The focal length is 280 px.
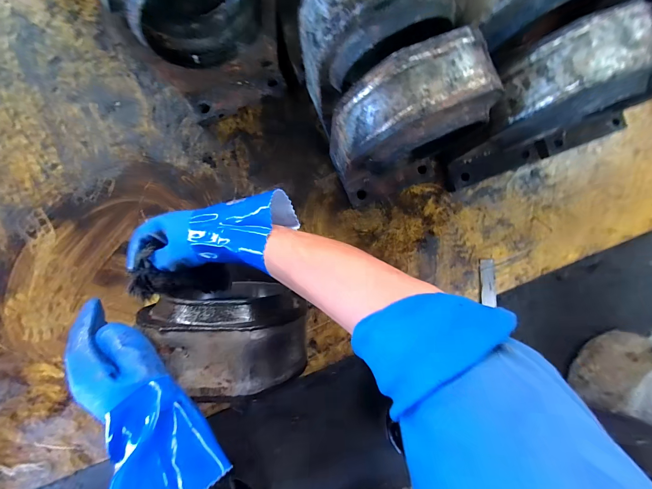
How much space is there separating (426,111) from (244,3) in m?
0.38

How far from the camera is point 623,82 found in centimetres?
35.2

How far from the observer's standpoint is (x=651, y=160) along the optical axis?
72.6 cm

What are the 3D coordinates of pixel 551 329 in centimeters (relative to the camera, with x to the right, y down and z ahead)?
(55.4, 20.9, 69.7)

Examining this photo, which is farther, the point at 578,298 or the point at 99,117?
the point at 578,298

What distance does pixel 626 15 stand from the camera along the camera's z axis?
35.3 centimetres

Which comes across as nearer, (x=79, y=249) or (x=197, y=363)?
(x=197, y=363)

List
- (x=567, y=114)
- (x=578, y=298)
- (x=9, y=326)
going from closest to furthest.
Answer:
(x=567, y=114), (x=9, y=326), (x=578, y=298)

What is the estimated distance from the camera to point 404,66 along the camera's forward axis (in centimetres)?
32.7

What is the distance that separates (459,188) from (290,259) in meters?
0.52

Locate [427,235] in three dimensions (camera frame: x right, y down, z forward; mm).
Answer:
(236, -22, 662)

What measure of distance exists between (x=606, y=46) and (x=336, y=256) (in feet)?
1.40

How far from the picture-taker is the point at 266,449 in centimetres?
63.2

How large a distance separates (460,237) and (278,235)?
51.1 centimetres

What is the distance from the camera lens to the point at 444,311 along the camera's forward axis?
0.20m

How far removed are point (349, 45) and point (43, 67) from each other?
0.67 m

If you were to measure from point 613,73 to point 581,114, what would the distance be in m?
0.05

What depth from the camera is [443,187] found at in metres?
0.66

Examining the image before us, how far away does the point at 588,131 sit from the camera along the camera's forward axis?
2.187ft

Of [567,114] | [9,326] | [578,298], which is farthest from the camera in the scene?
[578,298]

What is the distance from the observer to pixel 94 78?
595 millimetres

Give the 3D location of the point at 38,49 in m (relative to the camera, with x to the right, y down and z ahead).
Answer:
(-0.601, -0.408, 0.594)
